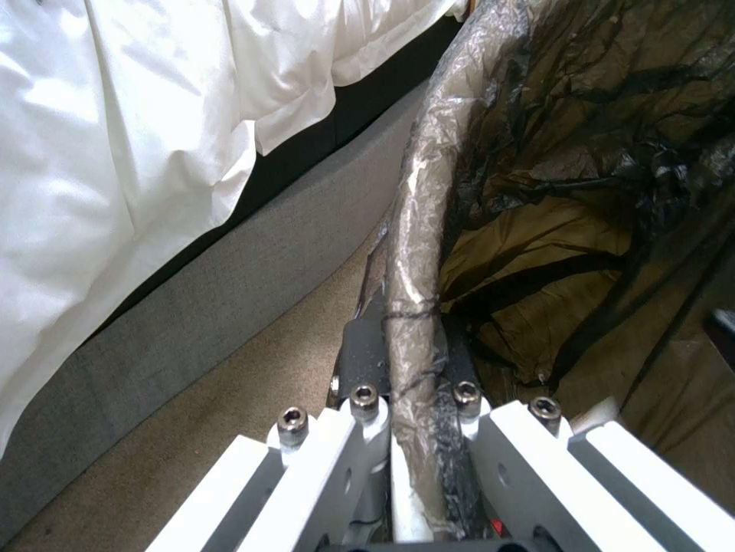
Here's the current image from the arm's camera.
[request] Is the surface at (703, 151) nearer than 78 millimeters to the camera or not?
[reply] no
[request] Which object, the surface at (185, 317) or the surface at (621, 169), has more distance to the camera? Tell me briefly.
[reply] Looks like the surface at (185, 317).
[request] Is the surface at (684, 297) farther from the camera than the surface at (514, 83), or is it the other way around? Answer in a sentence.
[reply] My answer is the surface at (684, 297).
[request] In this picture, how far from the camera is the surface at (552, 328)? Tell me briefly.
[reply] 241 millimeters from the camera.
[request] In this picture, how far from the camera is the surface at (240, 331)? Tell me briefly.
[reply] 644 millimeters from the camera.
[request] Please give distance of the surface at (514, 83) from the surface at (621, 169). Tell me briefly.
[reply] About 100 millimeters, straight-line.
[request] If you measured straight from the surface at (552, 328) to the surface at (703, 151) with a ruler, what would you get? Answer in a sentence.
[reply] I get 102 millimeters.
